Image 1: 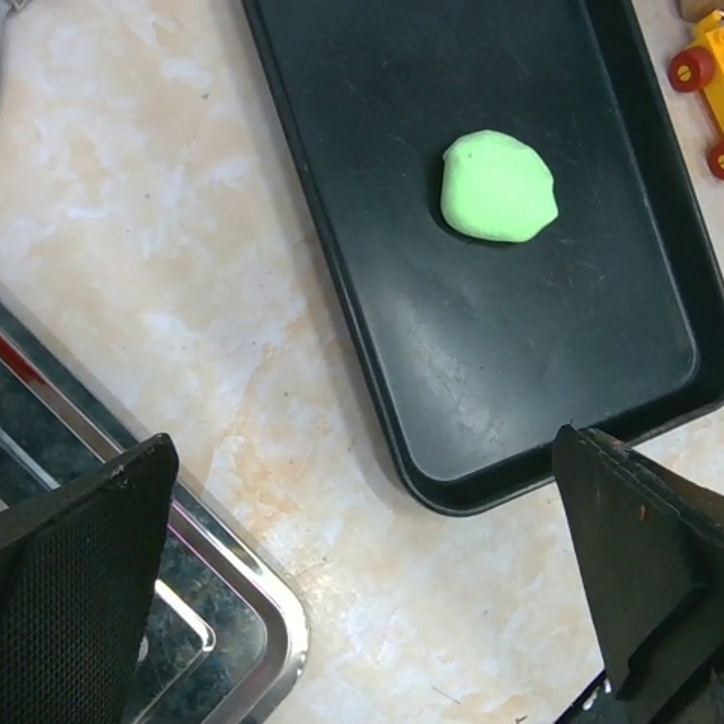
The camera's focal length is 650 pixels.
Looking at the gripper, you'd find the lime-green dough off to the right in this shot.
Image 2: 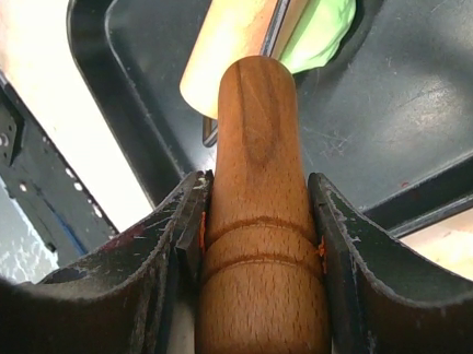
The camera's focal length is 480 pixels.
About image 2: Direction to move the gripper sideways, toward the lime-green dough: right.
